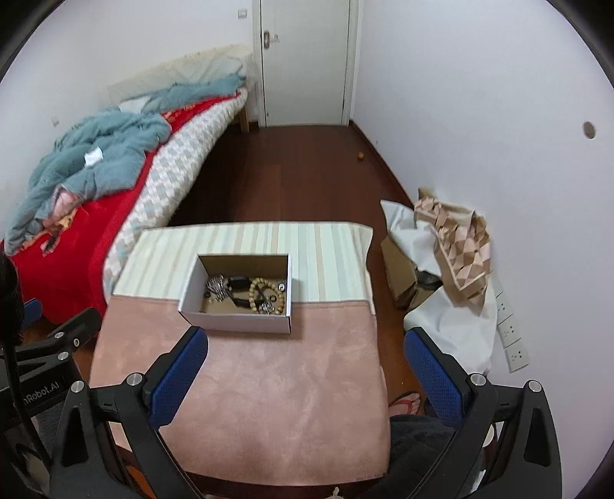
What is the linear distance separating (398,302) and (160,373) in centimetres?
92.2

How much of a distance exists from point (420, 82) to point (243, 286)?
4.206 feet

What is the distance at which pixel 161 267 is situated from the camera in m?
0.48

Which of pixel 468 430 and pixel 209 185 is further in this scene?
pixel 209 185

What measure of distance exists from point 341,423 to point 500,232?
76.0 centimetres

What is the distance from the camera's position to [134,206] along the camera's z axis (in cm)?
57.5

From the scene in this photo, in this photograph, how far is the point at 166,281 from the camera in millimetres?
455

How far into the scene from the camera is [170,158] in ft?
2.49

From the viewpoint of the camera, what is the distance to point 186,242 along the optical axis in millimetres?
527

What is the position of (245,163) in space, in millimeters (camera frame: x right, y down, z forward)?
(-453, -737, 1643)

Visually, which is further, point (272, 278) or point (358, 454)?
point (272, 278)

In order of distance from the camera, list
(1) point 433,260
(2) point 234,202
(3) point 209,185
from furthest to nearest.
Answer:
(3) point 209,185
(2) point 234,202
(1) point 433,260

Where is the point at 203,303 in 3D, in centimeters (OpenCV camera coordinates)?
(-19.8, 8.3, 42.6)

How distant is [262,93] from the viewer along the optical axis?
1863 mm

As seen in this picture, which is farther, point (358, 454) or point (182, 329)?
point (182, 329)

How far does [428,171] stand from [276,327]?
3.564ft

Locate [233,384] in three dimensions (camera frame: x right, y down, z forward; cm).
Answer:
(-11.7, 20.1, 33.5)

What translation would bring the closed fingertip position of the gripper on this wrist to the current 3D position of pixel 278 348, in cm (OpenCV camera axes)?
(-4.6, 11.1, 25.0)

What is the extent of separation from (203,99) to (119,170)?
1.22 metres

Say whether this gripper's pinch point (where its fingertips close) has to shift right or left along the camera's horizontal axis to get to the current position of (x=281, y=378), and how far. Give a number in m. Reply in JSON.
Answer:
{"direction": "left", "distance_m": 0.040}

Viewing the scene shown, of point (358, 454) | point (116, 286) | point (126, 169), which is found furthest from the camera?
point (126, 169)

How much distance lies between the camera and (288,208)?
1.30 m

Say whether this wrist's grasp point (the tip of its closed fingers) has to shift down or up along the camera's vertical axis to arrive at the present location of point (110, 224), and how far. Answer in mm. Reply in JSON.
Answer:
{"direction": "up", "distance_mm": 137}

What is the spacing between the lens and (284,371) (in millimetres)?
354

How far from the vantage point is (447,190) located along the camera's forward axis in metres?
0.88

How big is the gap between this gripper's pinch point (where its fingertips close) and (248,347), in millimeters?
290

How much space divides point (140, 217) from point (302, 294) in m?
0.52
